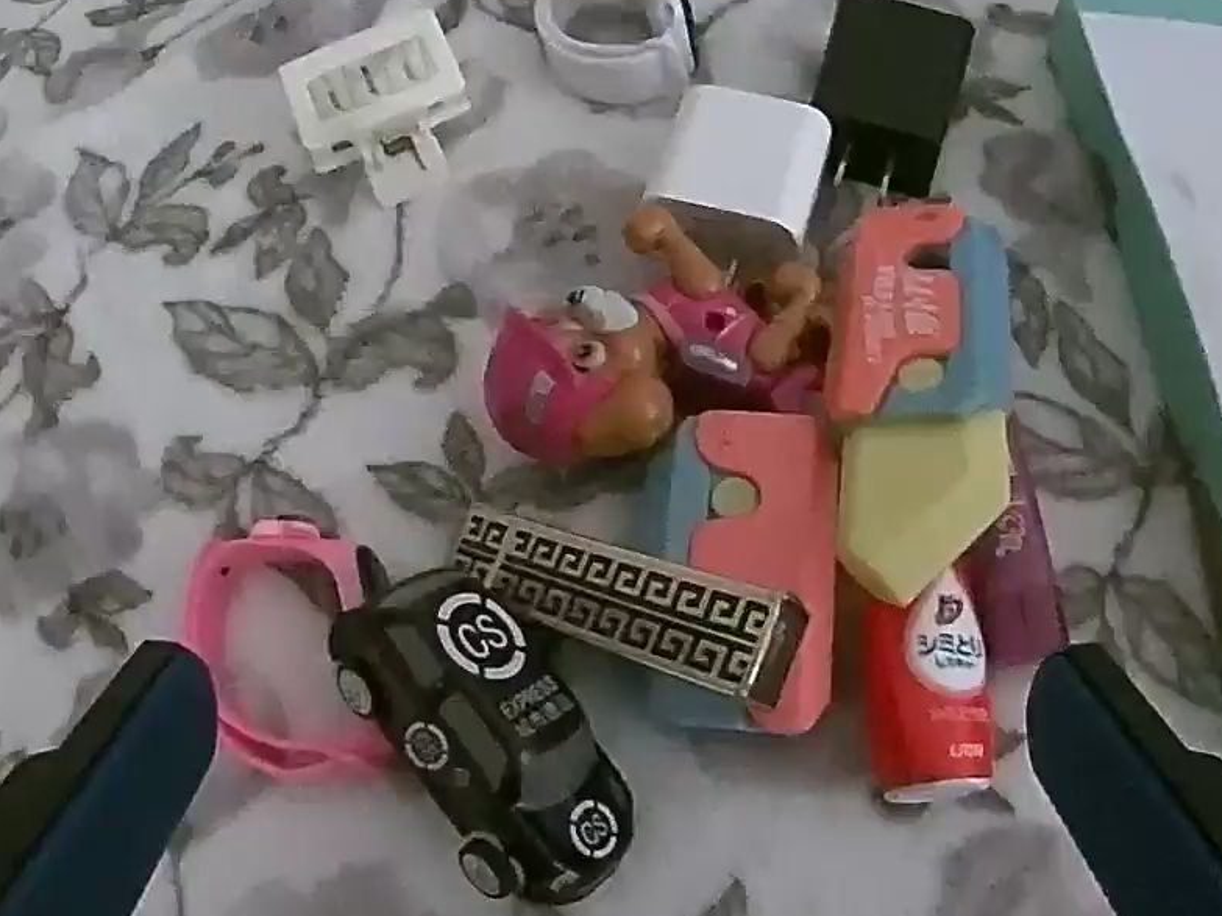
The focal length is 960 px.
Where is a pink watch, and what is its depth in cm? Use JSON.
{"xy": [280, 648], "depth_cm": 21.0}
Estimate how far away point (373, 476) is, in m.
0.23
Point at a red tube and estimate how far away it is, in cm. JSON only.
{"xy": [927, 687], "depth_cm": 17.6}
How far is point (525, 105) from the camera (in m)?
0.29
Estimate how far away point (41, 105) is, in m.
0.32
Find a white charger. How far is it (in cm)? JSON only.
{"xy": [740, 164], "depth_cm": 23.8}
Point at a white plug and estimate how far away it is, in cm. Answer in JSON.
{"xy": [381, 86], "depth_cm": 26.7}
